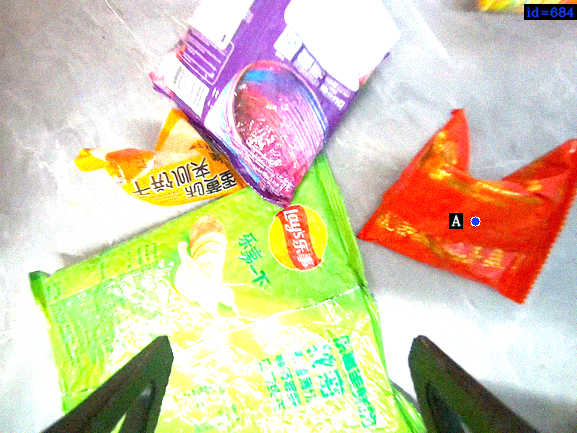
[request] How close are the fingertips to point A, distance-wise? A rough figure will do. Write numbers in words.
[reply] One hundred eight millimetres.
